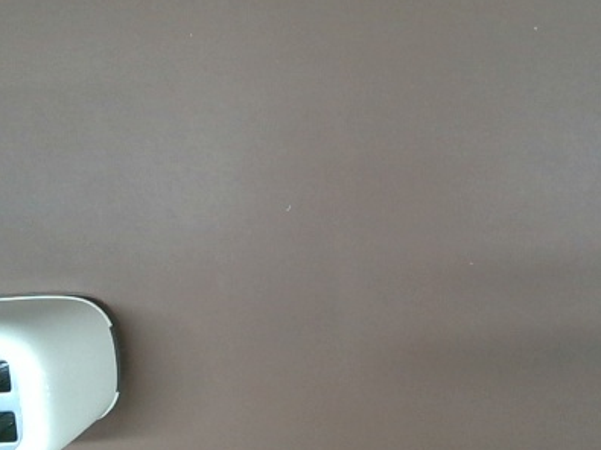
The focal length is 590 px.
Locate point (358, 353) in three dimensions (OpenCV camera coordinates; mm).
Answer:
(61, 135, 609)

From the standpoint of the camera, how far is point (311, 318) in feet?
2.002

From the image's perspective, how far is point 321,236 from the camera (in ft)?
1.999

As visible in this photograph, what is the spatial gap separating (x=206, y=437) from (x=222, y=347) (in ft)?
0.329

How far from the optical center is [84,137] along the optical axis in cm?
61.8

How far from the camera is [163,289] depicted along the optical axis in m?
0.616

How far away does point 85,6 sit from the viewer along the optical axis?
0.617m

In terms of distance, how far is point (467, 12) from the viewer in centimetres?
60.3

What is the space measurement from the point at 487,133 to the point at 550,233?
0.399ft

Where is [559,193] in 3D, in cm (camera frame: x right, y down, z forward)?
(26.5, -3.2, 60.0)

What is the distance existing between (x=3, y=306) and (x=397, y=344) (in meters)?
0.393

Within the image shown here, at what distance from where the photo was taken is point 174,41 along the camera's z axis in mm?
614

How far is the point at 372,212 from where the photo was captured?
607 millimetres

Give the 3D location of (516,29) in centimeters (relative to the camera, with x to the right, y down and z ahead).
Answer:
(21.6, -19.4, 60.1)

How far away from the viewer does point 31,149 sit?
620mm

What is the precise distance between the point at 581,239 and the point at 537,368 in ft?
0.467

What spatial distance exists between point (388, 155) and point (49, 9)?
370 mm

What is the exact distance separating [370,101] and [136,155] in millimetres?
244
